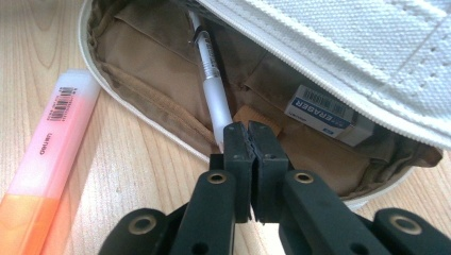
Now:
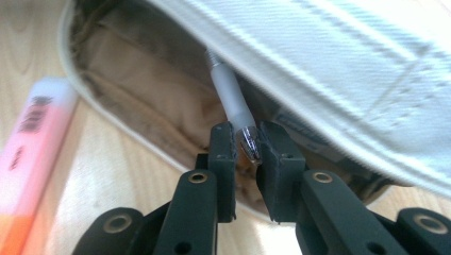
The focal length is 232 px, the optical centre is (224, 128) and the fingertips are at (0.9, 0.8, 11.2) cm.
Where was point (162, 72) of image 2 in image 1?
[177, 63]
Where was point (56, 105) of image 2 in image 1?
[80, 95]
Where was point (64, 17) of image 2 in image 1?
[83, 12]
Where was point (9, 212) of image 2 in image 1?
[40, 194]
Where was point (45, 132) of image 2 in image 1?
[70, 120]
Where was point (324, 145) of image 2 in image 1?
[342, 128]
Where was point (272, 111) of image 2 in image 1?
[289, 95]
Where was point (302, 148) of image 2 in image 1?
[317, 133]
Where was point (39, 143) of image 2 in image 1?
[66, 131]
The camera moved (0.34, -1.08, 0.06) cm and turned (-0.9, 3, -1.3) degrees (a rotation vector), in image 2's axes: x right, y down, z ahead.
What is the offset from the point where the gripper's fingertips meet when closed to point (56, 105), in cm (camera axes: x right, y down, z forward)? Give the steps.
In image 1: (80, 95)
Lens distortion: small
With the camera's turn undone = (80, 95) rotated by (0.9, -3, 1.3) degrees = (63, 87)
Disparity in y = 87 − 105 = -18 px
Pixels from centre = 87 − 128 = -41 px
Depth = (focal length × move down − pixels from centre × move ahead) ÷ disparity = (232 × (-1.08) − (-41) × 0.06) ÷ (-18) = (-250.56 − (-2.46)) ÷ (-18) = -248.1 ÷ (-18) = 13.8 cm
Right of the camera = (x − centre x) × depth ÷ focal length = (56 − 224) × 13.8 ÷ 232 = -10.0 cm
Down from the camera = (y − centre y) × depth ÷ focal length = (105 − 128) × 13.8 ÷ 232 = -1.4 cm
Offset = (right, down, depth) − fingertips = (-10.0, -1.4, 13.8) − (0.9, 0.8, 11.2) = (-10.9, -2.2, 2.6) cm
If I closed now, would that point be between the fingertips? no
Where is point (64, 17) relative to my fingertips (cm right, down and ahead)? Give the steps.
In image 1: (83, 12)
Lens distortion: small
With the camera's turn undone = (83, 12) rotated by (0.9, -3, 1.3) degrees = (67, 0)
Disparity in y = 0 − 17 = -17 px
Pixels from centre = 0 − 128 = -128 px
Depth = (focal length × move down − pixels from centre × move ahead) ÷ disparity = (232 × (-1.08) − (-128) × 0.06) ÷ (-17) = (-250.56 − (-7.68)) ÷ (-17) = -242.88 ÷ (-17) = 14.3 cm
Right of the camera = (x − centre x) × depth ÷ focal length = (64 − 224) × 14.3 ÷ 232 = -9.9 cm
Down from the camera = (y − centre y) × depth ÷ focal length = (17 − 128) × 14.3 ÷ 232 = -6.8 cm
Offset = (right, down, depth) − fingertips = (-9.9, -6.8, 14.3) − (0.9, 0.8, 11.2) = (-10.8, -7.6, 3.1) cm
If I closed now, would that point be between the fingertips? no
